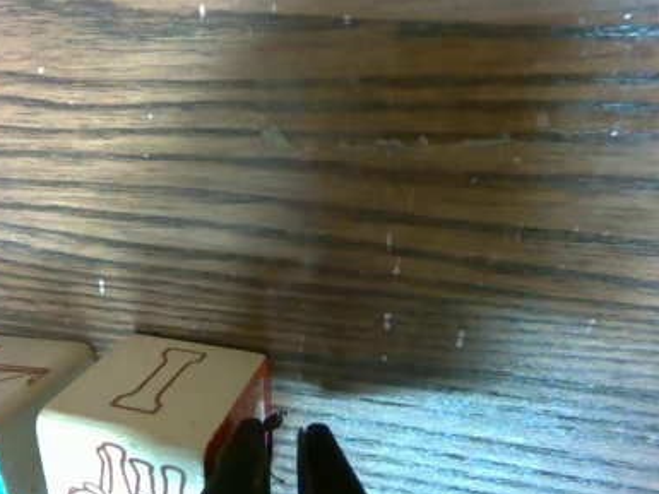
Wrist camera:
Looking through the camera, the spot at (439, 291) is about 9.5 centimeters away.
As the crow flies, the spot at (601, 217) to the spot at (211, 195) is 6.4 centimeters.
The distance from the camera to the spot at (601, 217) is 8.6 centimeters.
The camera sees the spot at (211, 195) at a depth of 10.0 centimeters.
